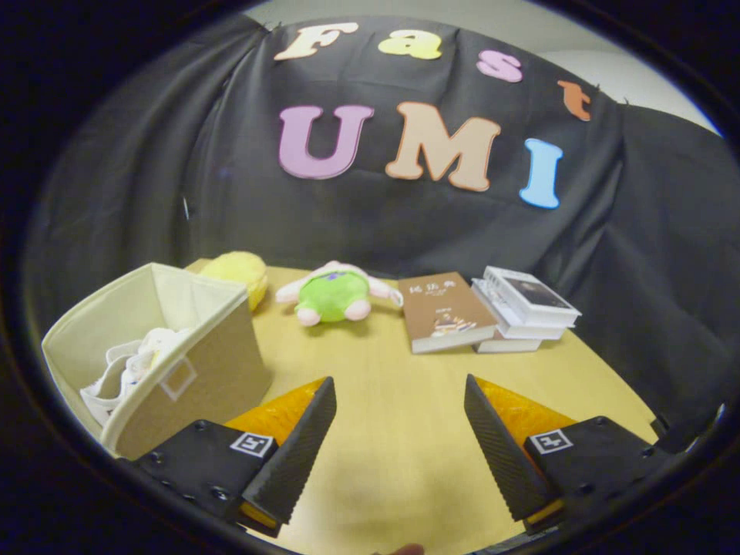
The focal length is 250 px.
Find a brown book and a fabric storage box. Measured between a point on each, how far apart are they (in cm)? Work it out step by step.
Brown book: pixel (451, 322), depth ≈ 47.1 cm
Fabric storage box: pixel (208, 378), depth ≈ 16.0 cm
Difference in the image plane ≈ 26.5 cm
Depth difference = 47.1 - 16.0 = 31.1 cm
Straight-line distance = √(difference in the image plane² + depth difference²) = √(26.5² + 31.1²) = 40.9 cm
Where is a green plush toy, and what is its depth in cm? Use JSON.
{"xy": [327, 295], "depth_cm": 42.7}
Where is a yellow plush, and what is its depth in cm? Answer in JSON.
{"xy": [235, 267], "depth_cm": 41.9}
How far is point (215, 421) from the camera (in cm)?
15.5
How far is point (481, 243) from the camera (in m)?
0.88
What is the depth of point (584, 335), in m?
0.91
